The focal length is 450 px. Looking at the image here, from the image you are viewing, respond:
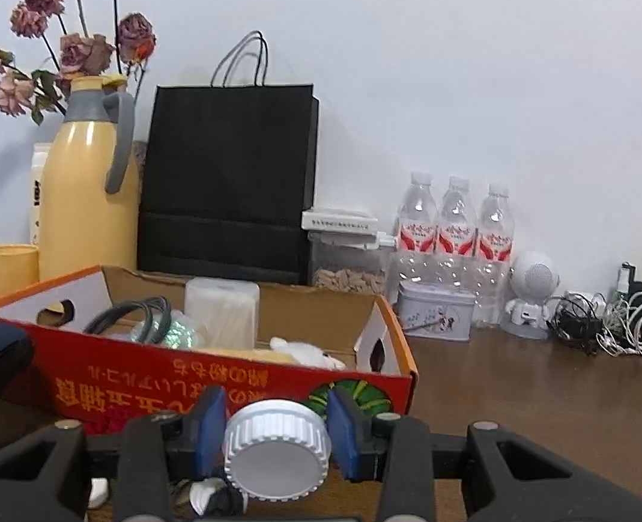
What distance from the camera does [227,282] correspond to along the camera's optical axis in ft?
1.30

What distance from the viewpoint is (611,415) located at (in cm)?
36.6

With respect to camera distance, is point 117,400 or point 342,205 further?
point 342,205

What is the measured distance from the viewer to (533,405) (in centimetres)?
38.9

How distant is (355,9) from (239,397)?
0.67 metres

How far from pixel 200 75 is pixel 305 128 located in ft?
0.86

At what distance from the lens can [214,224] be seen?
0.62 m

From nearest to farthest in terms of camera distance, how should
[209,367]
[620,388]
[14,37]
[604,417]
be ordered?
1. [209,367]
2. [604,417]
3. [620,388]
4. [14,37]

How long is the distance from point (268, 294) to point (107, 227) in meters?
0.22

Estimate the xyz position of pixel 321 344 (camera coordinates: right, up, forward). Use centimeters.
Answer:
(0.1, -9.1, 48.2)

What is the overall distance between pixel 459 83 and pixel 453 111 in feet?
0.17

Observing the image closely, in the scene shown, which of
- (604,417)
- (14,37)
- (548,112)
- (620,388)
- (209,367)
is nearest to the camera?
(209,367)

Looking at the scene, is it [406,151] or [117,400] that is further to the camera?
[406,151]

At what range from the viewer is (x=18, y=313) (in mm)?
318

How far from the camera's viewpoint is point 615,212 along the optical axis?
0.67 meters

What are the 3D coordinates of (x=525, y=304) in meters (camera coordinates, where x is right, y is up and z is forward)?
(0.327, -0.065, 0.657)

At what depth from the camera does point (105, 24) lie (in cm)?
71.0

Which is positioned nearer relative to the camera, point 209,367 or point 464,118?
point 209,367

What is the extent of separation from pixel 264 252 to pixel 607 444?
484 millimetres

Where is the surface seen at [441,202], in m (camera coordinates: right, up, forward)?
(0.193, 0.095, 0.695)

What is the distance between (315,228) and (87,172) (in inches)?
11.60

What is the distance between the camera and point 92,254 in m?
0.50

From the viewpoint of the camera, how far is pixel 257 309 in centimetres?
38.4
